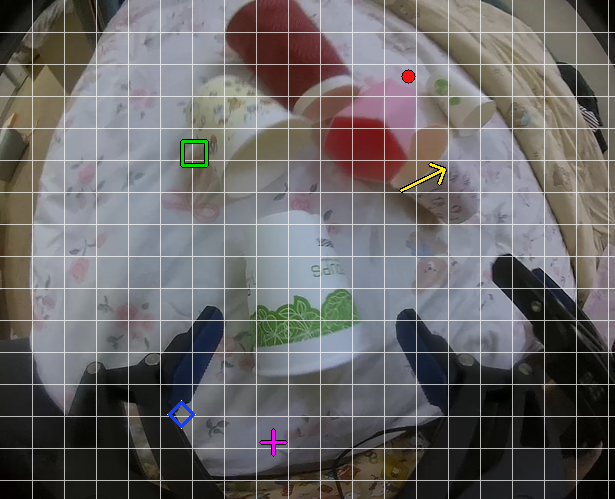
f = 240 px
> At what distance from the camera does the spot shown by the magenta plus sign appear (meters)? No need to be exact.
0.13 m
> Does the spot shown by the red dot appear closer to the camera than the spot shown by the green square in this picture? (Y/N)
N
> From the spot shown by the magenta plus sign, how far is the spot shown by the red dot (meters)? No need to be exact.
0.43 m
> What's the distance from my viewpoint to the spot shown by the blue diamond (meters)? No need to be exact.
0.12 m
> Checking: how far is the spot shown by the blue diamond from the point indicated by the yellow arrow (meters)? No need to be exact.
0.26 m
